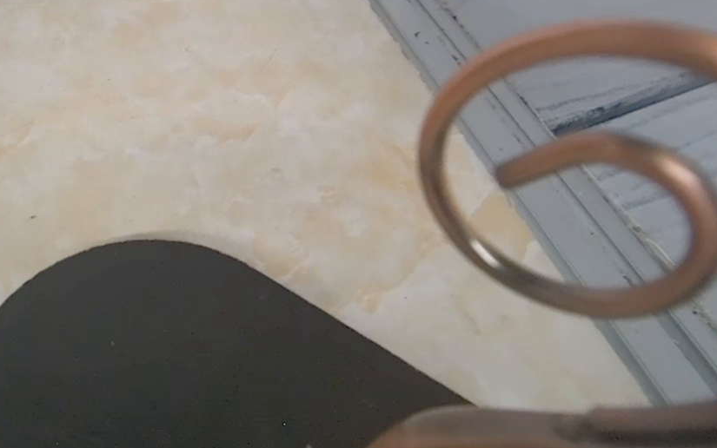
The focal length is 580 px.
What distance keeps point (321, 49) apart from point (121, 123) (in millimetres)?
122

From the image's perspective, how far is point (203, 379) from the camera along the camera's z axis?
17.5 centimetres

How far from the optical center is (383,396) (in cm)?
19.1

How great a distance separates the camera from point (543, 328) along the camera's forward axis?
252 millimetres

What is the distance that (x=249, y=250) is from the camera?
0.748 feet

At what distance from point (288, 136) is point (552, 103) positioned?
16.5 cm

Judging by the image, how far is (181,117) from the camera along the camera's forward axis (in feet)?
0.84

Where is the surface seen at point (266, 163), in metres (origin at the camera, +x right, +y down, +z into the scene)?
(-0.042, -0.025, 0.257)

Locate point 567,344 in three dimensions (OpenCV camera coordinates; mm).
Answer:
(70, 39, 251)

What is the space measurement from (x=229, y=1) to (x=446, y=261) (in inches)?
7.13

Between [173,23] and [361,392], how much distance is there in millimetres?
207

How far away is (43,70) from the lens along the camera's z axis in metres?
0.25

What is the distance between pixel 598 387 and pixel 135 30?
24.6 centimetres

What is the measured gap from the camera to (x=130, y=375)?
168mm

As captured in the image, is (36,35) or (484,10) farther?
(484,10)

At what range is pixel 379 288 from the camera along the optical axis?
0.24 meters

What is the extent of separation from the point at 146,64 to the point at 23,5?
8.2 cm

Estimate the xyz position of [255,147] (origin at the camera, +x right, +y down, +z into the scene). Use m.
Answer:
(-0.047, -0.032, 0.261)

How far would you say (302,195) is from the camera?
25.3 centimetres
